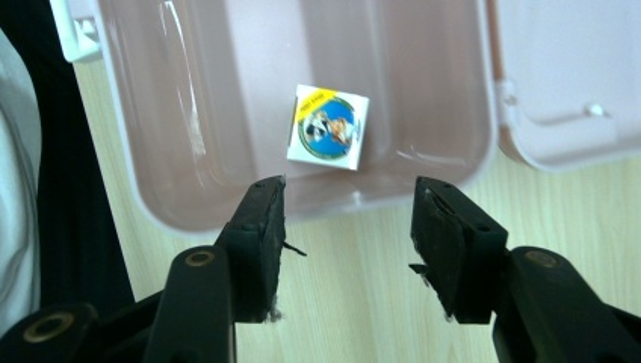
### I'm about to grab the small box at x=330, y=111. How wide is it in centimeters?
4.2 cm.

